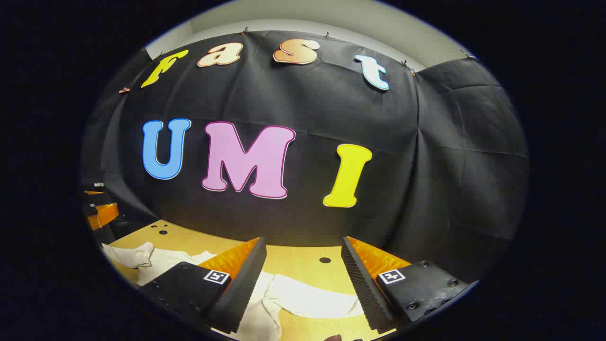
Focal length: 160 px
Figure out the depth difference between the point at (313,270) and the closer point at (316,280)
(1) 71 mm (2) 147 mm
-> (1)
Say the depth of the point at (232,177).
(1) 575 mm (2) 374 mm
-> (1)
What's the camera depth reading for the point at (418,93)?
(1) 615 mm (2) 147 mm (3) 301 mm (4) 1257 mm
-> (1)
